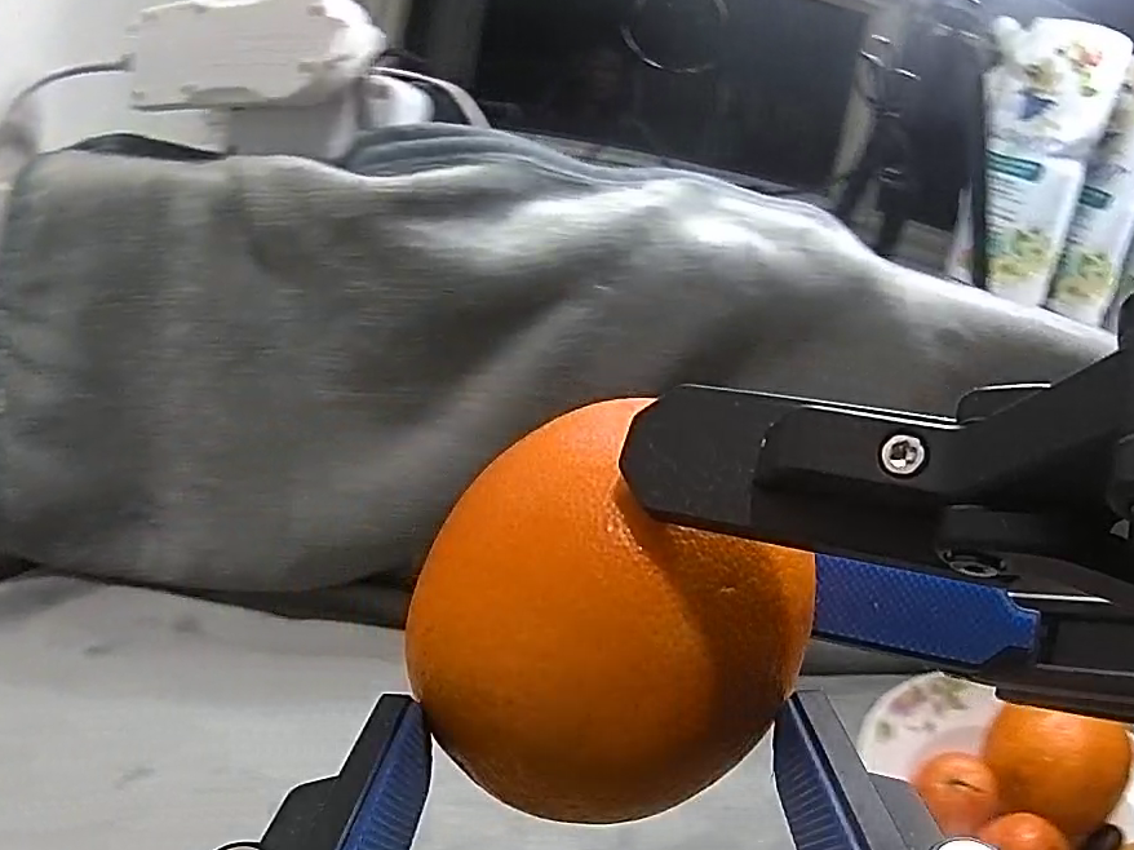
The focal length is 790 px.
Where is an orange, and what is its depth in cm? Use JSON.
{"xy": [593, 656], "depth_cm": 10.5}
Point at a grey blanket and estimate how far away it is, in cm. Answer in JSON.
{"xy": [256, 370], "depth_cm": 30.5}
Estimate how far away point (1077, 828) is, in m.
0.266
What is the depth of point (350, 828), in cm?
8.5
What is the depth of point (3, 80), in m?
0.266
